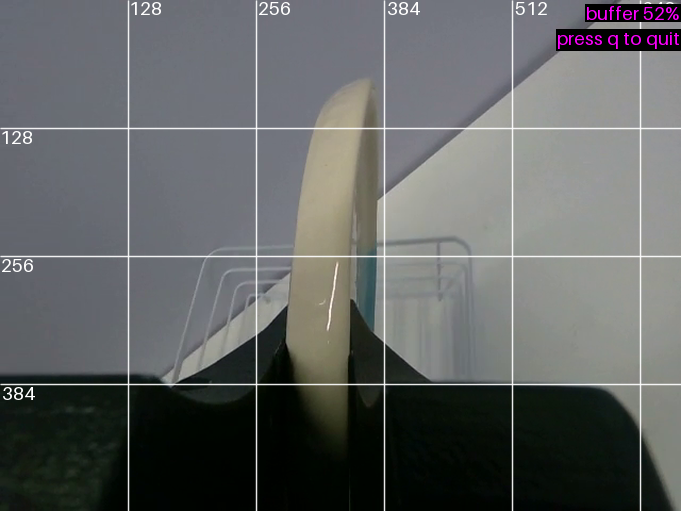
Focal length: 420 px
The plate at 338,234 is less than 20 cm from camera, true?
Yes.
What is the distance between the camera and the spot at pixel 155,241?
About 43.0 cm.
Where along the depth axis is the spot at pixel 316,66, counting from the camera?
About 41.9 cm.
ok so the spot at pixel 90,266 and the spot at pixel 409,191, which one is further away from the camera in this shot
The spot at pixel 409,191.
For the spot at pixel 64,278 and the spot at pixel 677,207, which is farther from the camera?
The spot at pixel 677,207.
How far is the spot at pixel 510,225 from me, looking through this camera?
About 54.9 cm.
